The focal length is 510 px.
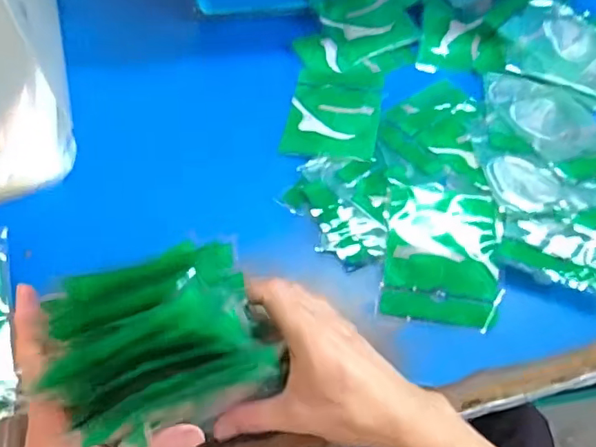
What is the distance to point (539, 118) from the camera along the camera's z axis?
1.837 ft

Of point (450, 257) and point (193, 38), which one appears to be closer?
point (450, 257)

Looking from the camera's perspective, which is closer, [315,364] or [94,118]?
[315,364]

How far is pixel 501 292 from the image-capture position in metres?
0.45

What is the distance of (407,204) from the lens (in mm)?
485

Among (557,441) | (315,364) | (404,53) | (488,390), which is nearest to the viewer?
(315,364)

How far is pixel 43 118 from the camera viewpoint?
0.53 m

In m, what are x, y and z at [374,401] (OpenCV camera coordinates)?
(0.050, 0.117, 0.337)

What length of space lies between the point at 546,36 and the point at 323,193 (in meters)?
0.36

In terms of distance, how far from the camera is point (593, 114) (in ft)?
1.89

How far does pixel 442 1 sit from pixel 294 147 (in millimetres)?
305

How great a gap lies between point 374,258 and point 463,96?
0.797 ft

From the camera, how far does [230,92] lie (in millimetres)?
589

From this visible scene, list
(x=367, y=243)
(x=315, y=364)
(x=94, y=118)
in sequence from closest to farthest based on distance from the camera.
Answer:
(x=315, y=364), (x=367, y=243), (x=94, y=118)

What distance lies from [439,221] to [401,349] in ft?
0.41

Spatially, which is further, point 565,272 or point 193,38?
point 193,38

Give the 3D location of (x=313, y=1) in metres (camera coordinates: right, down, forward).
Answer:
(0.020, -0.286, 0.662)

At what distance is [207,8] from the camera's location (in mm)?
651

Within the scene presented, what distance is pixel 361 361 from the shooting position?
0.35 m

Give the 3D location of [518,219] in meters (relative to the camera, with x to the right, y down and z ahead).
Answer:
(0.207, -0.004, 0.484)

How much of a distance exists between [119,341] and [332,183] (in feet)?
0.96

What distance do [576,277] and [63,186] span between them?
48.2cm

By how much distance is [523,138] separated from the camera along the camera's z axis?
53.6 cm
